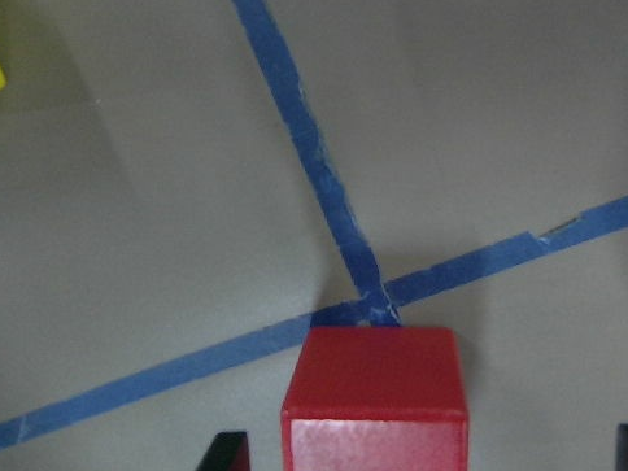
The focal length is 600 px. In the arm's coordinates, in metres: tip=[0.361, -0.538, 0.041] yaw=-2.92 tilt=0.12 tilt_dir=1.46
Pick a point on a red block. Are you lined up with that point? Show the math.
Red block: pixel (374, 417)
Spot straight below the gripper: (428, 440)
Gap right in the picture ≈ -0.014 m
Gap up in the picture ≈ 0.007 m
Picture right, in the arm's axes = (cos(yaw), sin(yaw)) = (cos(-2.92), sin(-2.92)) = (-0.976, -0.220)
Picture up, in the arm's axes = (-sin(yaw), cos(yaw)) = (0.220, -0.976)
Move = gap right × picture right + gap up × picture up = -0.014 × (-0.976, -0.220) + 0.007 × (0.220, -0.976) = (0.015, -0.004) m
Goal = tip + move = (0.361, -0.538) + (0.015, -0.004) = (0.376, -0.542) m
Length of the move = √(0.015² + (-0.004)²) = 0.016 m
Lined up (within 0.02 m)? 0.016 < 0.02, so yes
